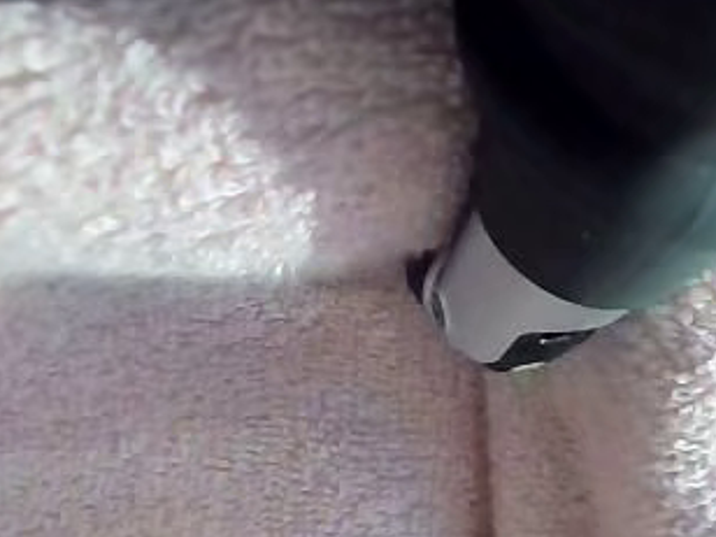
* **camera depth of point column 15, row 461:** 5.7 inches
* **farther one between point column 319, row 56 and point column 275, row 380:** point column 275, row 380
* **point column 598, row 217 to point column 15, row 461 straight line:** 4.6 inches
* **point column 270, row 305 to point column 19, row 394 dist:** 1.9 inches
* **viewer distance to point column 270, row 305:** 5.2 inches
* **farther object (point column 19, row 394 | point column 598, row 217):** point column 19, row 394
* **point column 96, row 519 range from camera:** 5.4 inches
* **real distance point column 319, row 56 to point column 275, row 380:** 2.2 inches
